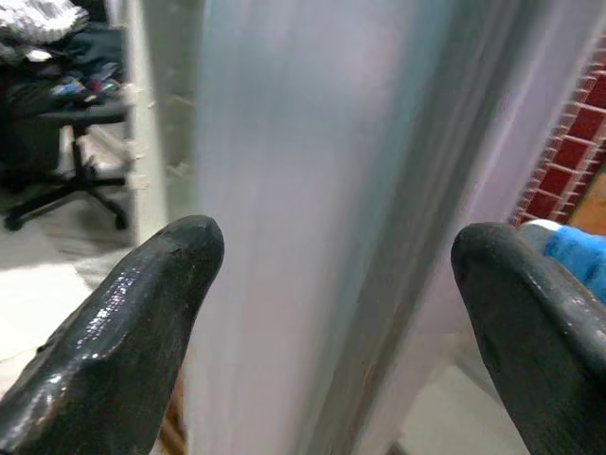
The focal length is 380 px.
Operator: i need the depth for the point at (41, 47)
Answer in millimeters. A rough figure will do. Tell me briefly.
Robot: 1106mm from the camera.
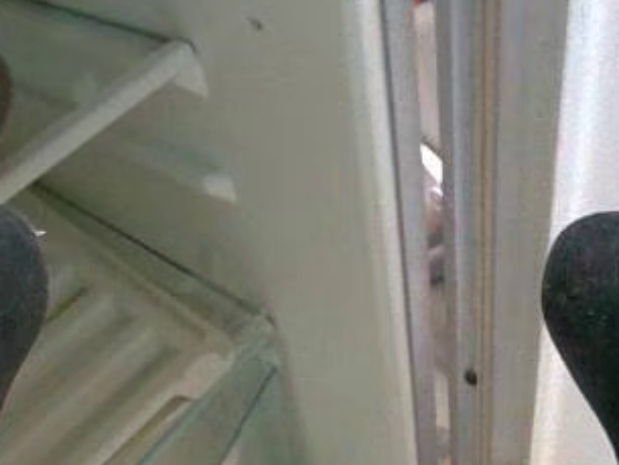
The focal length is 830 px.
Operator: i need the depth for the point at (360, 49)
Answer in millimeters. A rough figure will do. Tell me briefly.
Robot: 290mm from the camera.
